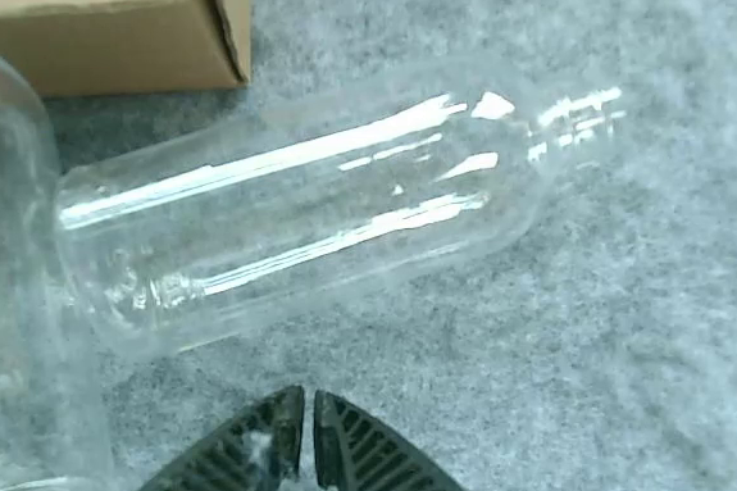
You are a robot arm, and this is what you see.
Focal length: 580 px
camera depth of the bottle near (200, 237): 14.3 centimetres
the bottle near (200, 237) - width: 5.0 centimetres
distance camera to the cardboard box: 11.9 centimetres
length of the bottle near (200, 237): 14.0 centimetres
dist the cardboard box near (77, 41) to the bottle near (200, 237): 4.8 centimetres
